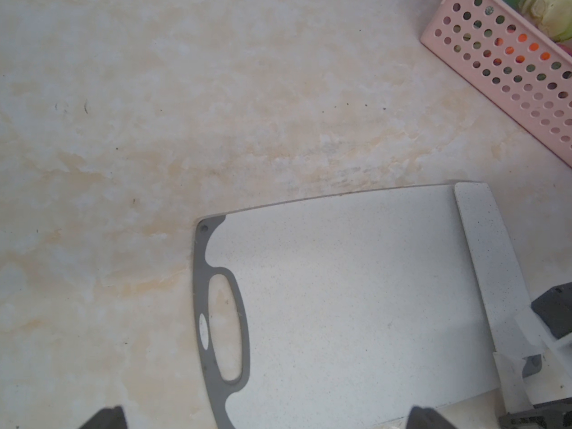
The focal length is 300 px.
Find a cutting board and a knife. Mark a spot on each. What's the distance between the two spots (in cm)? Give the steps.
Cutting board: at (353, 309), depth: about 28.8 cm
Knife: at (488, 259), depth: about 32.1 cm
Difference in the image plane: about 16.1 cm
Depth difference = 32.1 - 28.8 = 3.3 cm
Distance = sqrt(difference in the image plane^2 + depth difference^2) = sqrt(16.1^2 + 3.3^2) = 16.4 cm
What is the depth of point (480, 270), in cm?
31.4
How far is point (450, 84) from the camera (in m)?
0.377
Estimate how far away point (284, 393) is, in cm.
26.1
